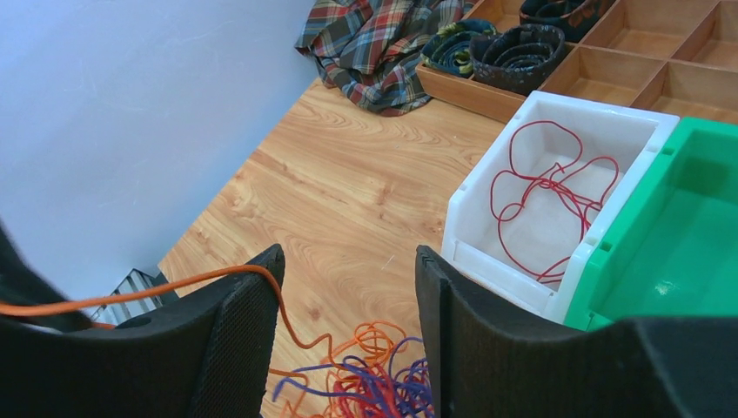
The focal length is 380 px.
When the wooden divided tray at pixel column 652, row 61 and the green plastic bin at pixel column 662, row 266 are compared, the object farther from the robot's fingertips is the wooden divided tray.
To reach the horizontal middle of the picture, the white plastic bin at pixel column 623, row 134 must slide left.
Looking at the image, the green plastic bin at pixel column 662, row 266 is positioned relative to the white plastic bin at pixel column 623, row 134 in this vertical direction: down.
